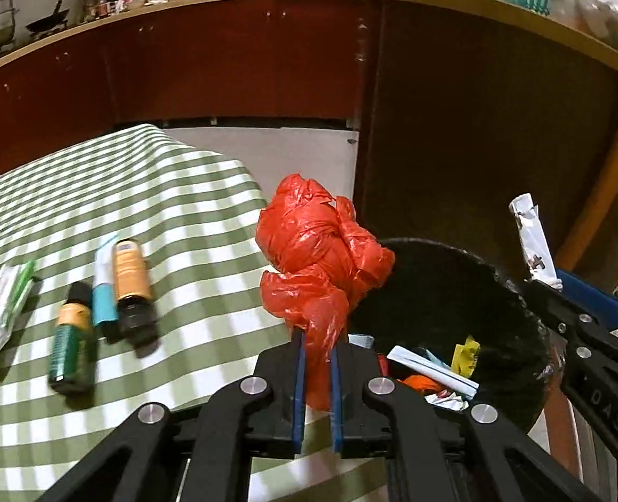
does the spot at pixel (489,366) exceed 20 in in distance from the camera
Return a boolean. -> false
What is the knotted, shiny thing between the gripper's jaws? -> A plastic bag
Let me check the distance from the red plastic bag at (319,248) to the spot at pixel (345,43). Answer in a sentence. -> The real-world distance between the red plastic bag at (319,248) and the spot at pixel (345,43) is approximately 63.4 in.
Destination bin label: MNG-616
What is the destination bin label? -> MNG-616
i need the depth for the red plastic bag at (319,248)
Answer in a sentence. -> The z-distance from the camera to the red plastic bag at (319,248) is 5.0 in.
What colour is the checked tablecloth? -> The tablecloth is green and white.
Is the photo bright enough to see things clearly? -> Yes, the scene is lit well enough to make out the main objects clearly.
